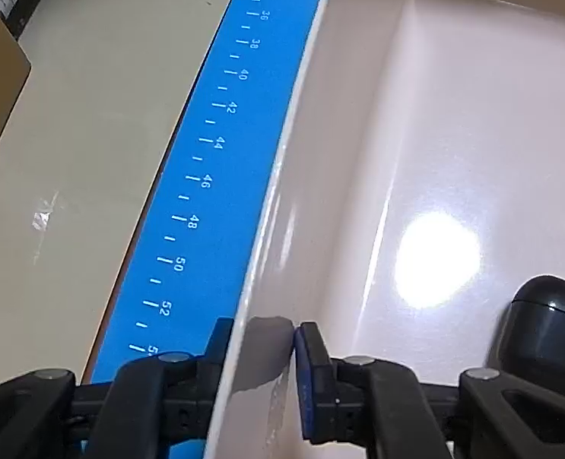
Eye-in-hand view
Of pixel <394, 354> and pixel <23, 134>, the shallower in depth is pixel <394, 354>.
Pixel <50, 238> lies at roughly 29.0 inches from the camera.
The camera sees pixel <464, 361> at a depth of 7.8 inches.
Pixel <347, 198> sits 8.1 inches from the camera.
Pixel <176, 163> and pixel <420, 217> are 4.2 inches apart.
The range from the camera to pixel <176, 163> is 9.6 inches.
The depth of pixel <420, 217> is 8.8 inches.
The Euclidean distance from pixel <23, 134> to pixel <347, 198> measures 29.4 inches.
